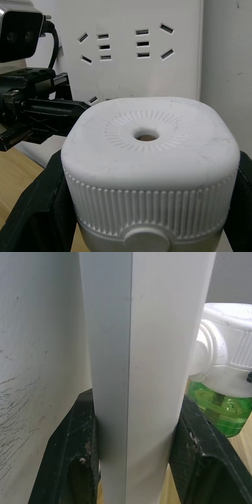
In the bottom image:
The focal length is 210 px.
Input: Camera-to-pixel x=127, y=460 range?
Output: Approx. 73 mm
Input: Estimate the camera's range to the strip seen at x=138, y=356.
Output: Approx. 55 mm
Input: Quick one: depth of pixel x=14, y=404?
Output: Approx. 88 mm
